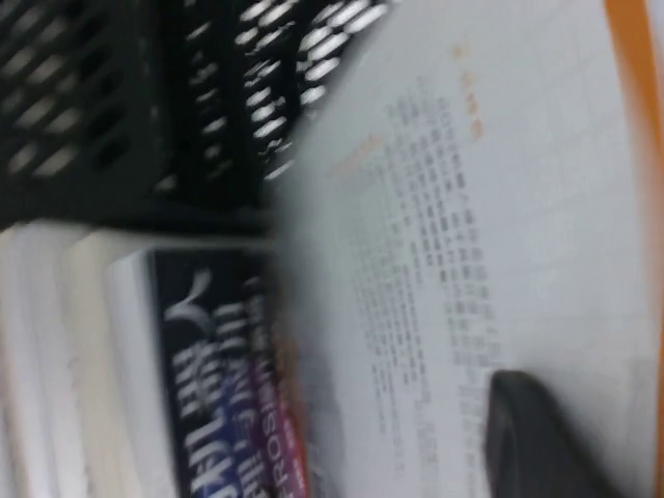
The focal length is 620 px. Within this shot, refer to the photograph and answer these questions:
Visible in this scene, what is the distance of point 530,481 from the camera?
76 mm

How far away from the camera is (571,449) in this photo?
83mm

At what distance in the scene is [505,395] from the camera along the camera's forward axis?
0.10 metres

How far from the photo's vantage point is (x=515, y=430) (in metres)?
0.09

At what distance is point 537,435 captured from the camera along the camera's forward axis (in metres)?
0.09

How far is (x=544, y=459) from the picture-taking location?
0.264 feet

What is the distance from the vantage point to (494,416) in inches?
4.23
